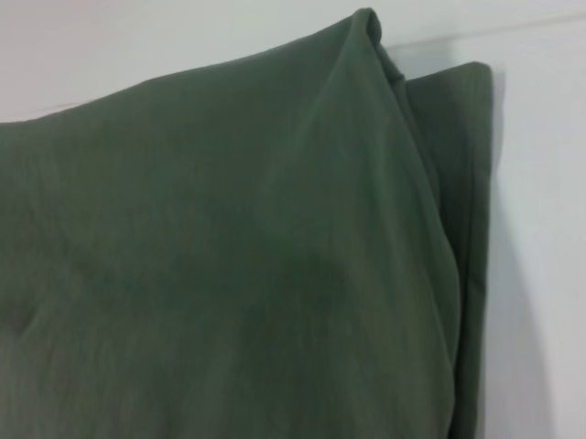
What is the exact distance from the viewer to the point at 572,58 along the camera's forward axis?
28.1 centimetres

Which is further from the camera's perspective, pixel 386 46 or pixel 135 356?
pixel 386 46

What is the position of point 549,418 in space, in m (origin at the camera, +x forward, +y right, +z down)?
(0.203, 0.091, 0.072)

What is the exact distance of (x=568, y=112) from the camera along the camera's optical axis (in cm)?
26.6

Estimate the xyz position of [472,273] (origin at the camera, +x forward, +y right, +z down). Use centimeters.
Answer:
(24.1, 7.5, 2.2)

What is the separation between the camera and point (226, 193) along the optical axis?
1.007ft

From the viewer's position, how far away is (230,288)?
0.906 feet

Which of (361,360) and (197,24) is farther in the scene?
(197,24)

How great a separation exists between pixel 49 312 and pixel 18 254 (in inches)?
2.33

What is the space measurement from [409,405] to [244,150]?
169mm

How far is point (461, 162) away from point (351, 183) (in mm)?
53

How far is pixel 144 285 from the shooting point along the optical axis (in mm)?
299

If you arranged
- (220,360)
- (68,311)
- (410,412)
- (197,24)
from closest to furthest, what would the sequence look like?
(410,412) → (220,360) → (68,311) → (197,24)

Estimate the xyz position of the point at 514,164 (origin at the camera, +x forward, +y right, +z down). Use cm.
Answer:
(26.1, 10.1, -2.7)

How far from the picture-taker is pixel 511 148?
26.6 cm

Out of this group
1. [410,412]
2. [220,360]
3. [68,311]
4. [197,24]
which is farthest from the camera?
[197,24]

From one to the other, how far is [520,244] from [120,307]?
202 millimetres

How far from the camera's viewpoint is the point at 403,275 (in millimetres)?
239

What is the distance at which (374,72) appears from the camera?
28.8cm

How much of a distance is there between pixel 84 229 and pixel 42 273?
0.117 feet

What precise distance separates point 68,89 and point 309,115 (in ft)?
0.772

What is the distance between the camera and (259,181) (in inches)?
11.86

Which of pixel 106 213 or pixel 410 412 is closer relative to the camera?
pixel 410 412
